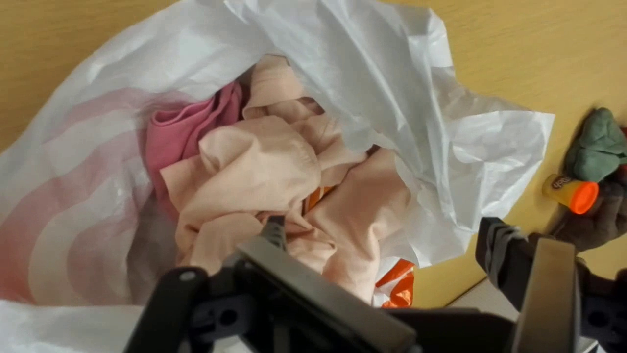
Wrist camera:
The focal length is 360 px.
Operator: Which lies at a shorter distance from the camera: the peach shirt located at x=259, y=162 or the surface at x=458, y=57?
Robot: Pretty sure it's the peach shirt located at x=259, y=162.
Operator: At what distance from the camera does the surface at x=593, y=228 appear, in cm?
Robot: It's about 57.8 centimeters away.
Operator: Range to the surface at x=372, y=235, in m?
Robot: The camera is 0.273 meters from the surface at x=372, y=235.
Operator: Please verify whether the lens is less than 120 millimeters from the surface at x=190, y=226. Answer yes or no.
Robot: no
